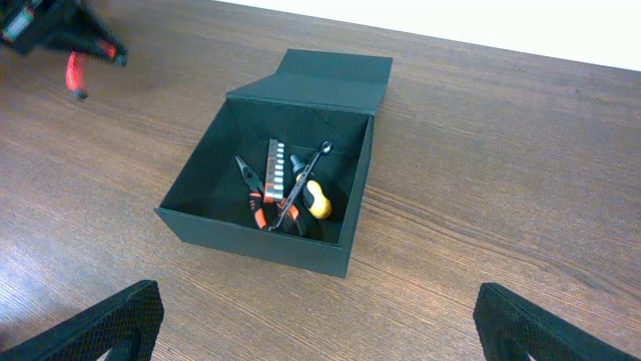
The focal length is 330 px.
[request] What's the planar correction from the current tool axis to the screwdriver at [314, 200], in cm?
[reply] 0.5 centimetres to the left, 11.2 centimetres down
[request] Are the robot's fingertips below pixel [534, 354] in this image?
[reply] no
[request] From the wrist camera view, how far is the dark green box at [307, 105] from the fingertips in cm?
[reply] approx. 34.3 centimetres
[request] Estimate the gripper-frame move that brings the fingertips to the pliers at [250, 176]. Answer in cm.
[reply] 9.2 centimetres to the left, 10.8 centimetres down, 32.8 centimetres forward
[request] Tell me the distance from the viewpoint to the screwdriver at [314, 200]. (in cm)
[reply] approx. 38.7 centimetres
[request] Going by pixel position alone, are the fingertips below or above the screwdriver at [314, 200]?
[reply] below
